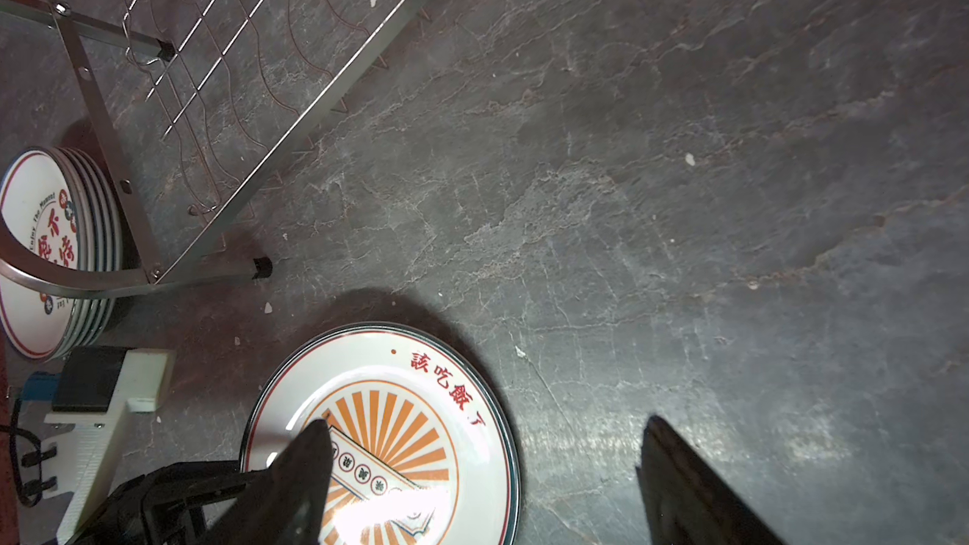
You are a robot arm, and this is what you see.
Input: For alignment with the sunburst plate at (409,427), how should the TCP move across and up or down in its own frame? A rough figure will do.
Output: Left 5 cm, down 16 cm.
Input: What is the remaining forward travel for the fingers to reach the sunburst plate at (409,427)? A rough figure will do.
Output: Approx. 13 cm.
